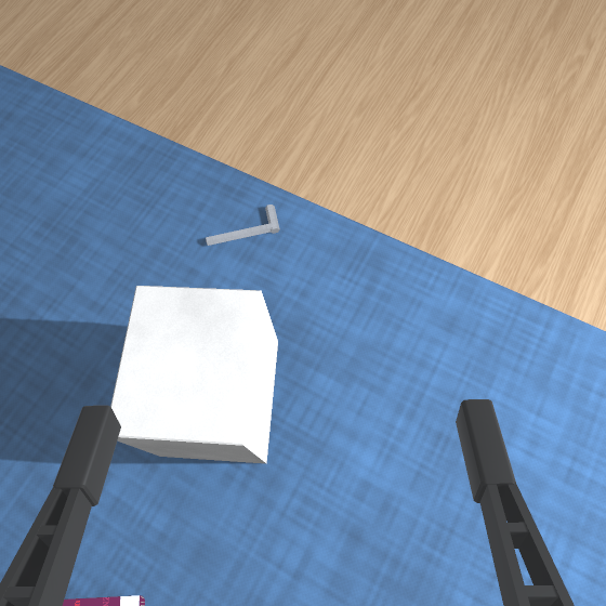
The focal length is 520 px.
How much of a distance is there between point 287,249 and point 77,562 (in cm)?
23.9

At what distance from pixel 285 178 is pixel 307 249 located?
804 mm

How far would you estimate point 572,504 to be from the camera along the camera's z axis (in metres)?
0.304

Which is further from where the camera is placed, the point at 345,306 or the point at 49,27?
the point at 49,27

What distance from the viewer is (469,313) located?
353 mm

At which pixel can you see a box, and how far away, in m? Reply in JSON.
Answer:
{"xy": [197, 374], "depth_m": 0.258}

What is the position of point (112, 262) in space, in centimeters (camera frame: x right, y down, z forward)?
(-14.1, -3.0, 38.6)

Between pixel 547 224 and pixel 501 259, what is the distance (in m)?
0.127

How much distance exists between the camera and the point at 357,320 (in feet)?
1.168

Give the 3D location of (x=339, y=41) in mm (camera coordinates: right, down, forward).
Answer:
(90, -649, 1294)

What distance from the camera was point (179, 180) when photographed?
41.1cm

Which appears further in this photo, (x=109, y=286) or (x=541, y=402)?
(x=109, y=286)

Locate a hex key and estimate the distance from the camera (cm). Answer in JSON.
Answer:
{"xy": [249, 232], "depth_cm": 38.1}

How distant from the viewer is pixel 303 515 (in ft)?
1.020

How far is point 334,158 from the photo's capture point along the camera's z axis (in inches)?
45.62

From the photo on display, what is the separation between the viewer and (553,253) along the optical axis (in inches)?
40.83

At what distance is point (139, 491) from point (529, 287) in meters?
0.890

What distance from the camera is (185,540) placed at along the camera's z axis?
31.0 centimetres
